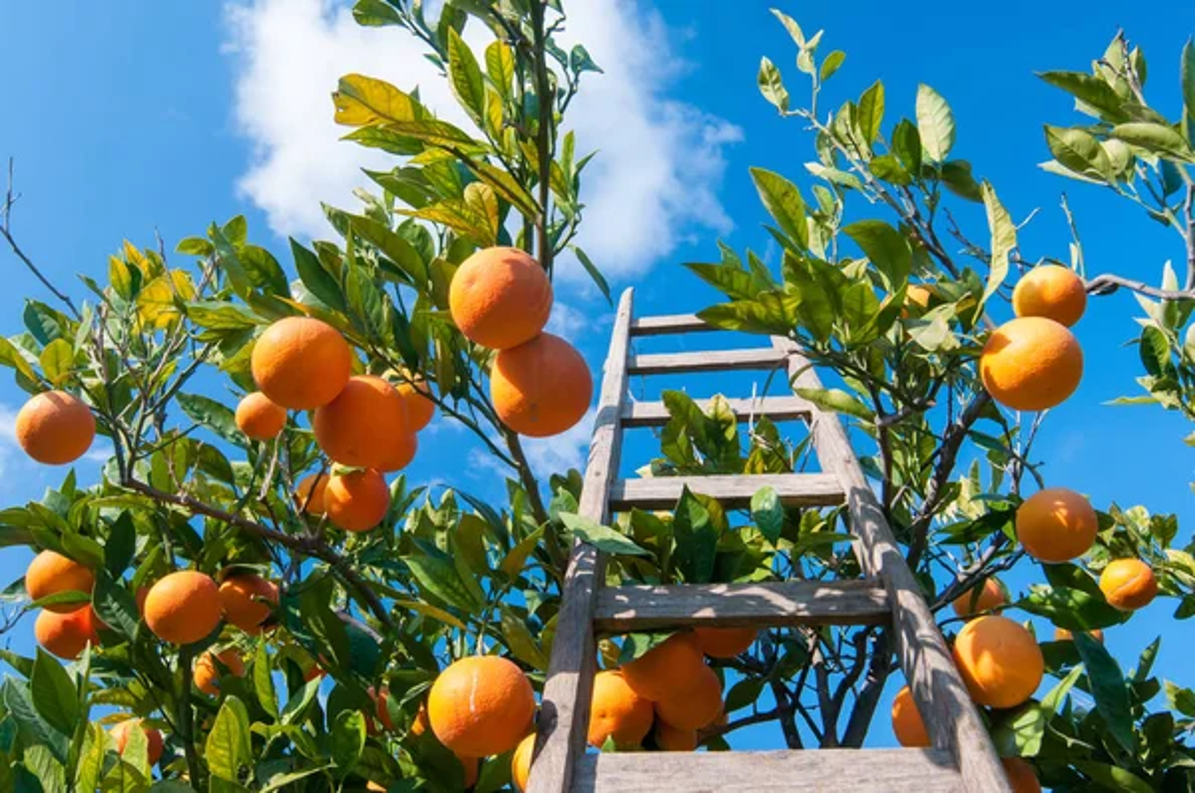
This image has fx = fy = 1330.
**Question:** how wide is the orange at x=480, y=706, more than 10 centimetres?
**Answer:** No

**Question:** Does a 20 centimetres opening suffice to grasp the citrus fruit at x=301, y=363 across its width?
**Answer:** Yes

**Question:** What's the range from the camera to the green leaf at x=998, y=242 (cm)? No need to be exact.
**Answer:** 111 centimetres

